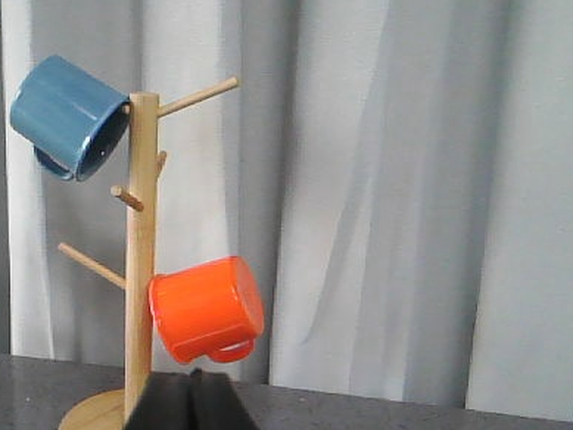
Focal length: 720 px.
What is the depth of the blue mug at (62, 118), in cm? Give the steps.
Physical size: about 8.1 cm
Edges: (20, 93), (112, 148)
Size in pixels = sqrt((112 - 20)^2 + (148 - 93)^2) = 107 px
Depth = focal length * physical size / size in pixels = 720 * 8.1 / 107 = 54.5 cm
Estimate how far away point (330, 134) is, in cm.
62.3
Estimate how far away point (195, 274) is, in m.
0.560
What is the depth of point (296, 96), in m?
0.631
